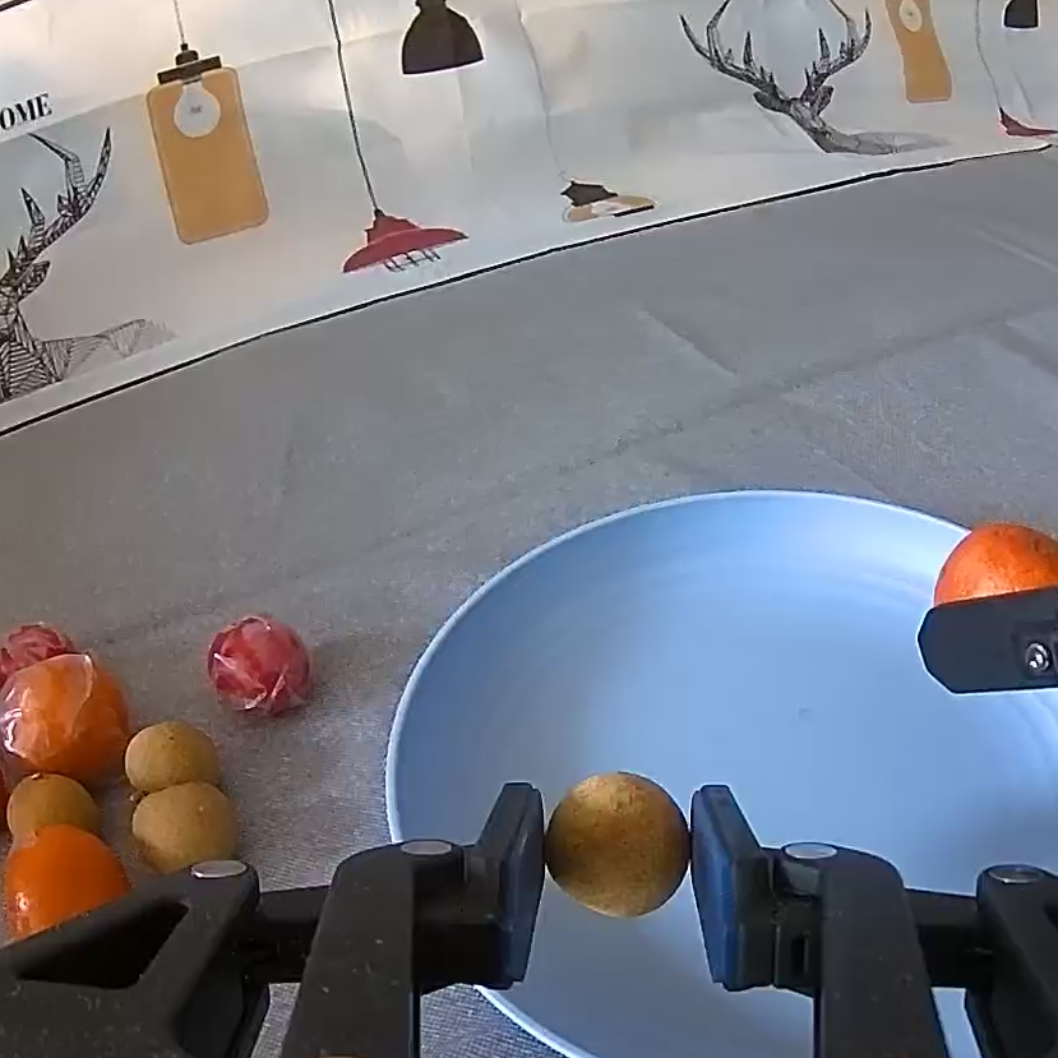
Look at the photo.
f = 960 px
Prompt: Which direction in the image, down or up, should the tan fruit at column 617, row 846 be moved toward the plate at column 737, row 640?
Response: up

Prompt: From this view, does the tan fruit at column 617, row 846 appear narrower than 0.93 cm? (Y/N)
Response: N

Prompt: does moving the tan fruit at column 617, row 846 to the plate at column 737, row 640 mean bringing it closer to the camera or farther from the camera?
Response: farther

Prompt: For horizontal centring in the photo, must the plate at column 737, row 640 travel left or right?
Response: left

